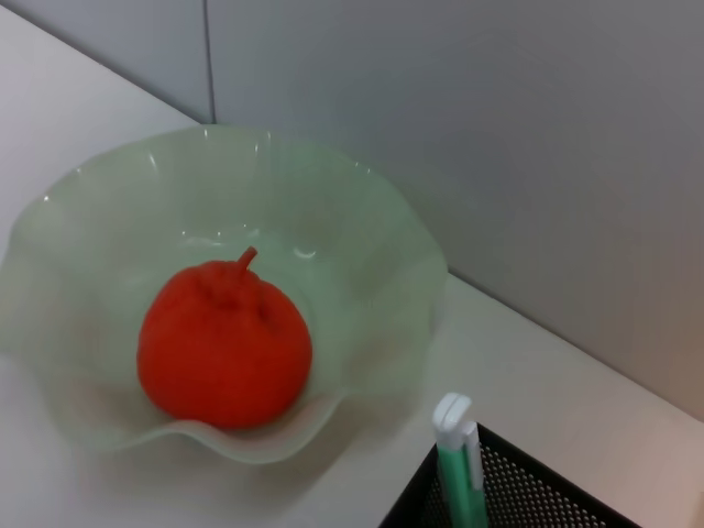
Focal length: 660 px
Seen from the camera, pixel (100, 161) lies at a depth of 373 mm.
The depth of pixel (1, 226) is 409 mm.
Along the optical axis, pixel (416, 87) is offset behind pixel (135, 487) by 57 mm.
For pixel (488, 391) versus pixel (22, 114), closer to the camera is pixel (488, 391).
The straight-line distance between pixel (100, 161) and pixel (416, 87) is 180 mm.
Pixel (526, 360) has a depth from the camera of 385 mm.
